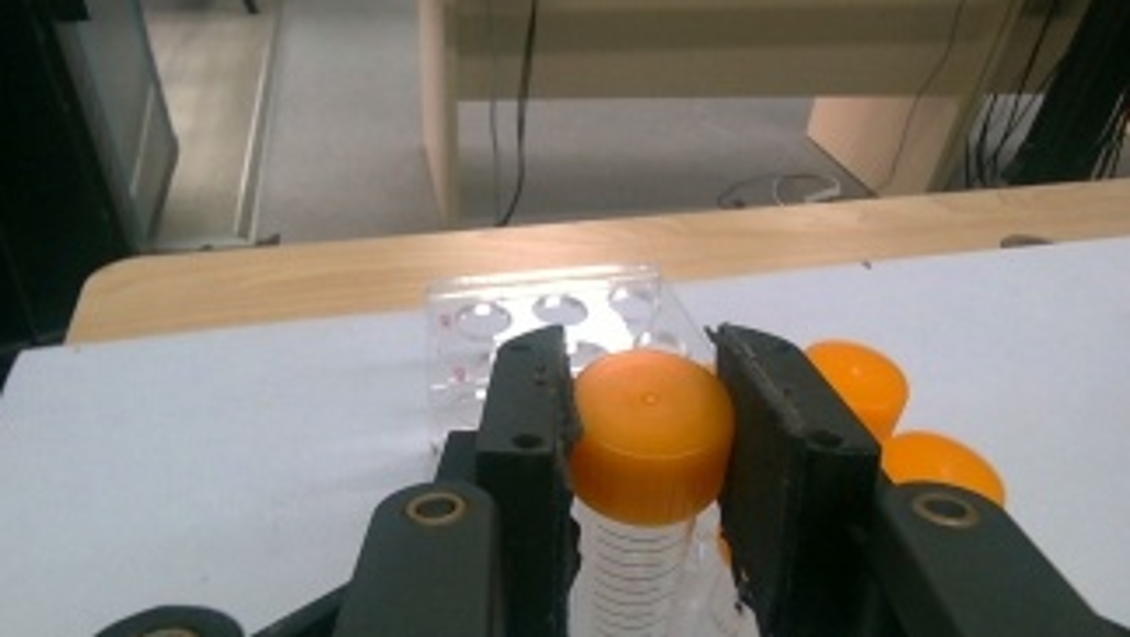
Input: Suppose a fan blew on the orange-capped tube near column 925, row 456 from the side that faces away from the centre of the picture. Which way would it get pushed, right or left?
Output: left
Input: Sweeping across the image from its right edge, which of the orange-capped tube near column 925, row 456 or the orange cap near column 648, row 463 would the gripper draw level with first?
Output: the orange-capped tube
